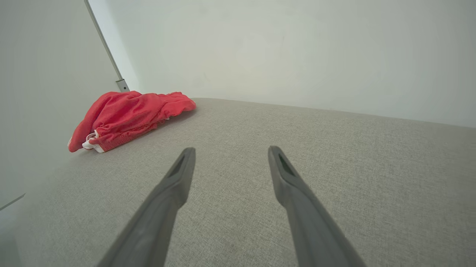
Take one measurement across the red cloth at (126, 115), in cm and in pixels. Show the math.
Real size ≈ 10.1 cm
Endpoints: (115, 92), (137, 136)
Size in pixels = √((137 - 115)² + (136 - 92)²) = 49 px
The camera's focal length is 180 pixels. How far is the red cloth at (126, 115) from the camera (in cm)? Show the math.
Depth = focal length × real size / size in pixels = 180 × 10.1 / 49 = 37.1 cm
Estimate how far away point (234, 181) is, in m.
0.230
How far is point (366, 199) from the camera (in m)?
0.178
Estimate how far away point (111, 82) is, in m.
0.937
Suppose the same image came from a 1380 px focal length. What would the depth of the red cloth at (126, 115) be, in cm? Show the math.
Depth = focal length × real size / size in pixels = 1380 × 10.1 / 49 = 284.4 cm
